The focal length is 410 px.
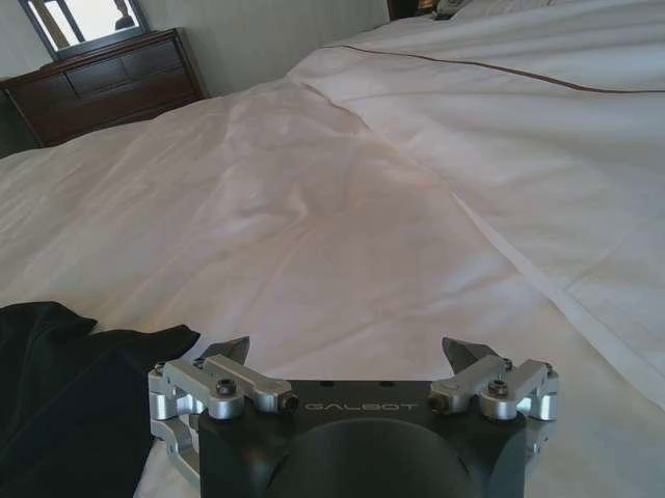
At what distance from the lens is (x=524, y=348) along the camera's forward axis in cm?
26.1

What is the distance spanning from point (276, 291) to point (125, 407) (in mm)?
147

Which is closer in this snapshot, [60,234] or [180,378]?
[180,378]

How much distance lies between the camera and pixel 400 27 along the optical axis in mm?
1091

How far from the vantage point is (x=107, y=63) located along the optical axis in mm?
2596

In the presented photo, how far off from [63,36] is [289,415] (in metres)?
3.650

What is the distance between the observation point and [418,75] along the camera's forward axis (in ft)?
1.951

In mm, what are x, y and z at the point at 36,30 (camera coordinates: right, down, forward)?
(-2001, -1528, 2776)

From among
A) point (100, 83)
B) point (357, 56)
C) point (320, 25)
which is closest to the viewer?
point (357, 56)

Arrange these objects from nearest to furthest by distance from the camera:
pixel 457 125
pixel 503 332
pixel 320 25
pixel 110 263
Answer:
pixel 503 332, pixel 457 125, pixel 110 263, pixel 320 25

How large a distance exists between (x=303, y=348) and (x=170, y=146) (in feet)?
2.601

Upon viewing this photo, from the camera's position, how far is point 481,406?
12.2 centimetres

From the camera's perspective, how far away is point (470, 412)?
0.123 meters

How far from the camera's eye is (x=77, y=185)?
0.858m

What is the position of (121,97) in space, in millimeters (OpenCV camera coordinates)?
(-1386, -1042, 2704)

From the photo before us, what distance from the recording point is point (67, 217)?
711 mm

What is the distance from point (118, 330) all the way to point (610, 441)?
1.244 feet

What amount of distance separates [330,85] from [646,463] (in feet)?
2.888

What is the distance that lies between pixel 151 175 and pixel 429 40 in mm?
581

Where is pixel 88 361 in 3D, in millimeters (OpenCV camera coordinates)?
(-198, 91, 335)

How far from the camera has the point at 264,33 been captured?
314.0 centimetres

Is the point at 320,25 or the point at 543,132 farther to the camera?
the point at 320,25

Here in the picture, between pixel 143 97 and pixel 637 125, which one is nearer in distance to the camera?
pixel 637 125
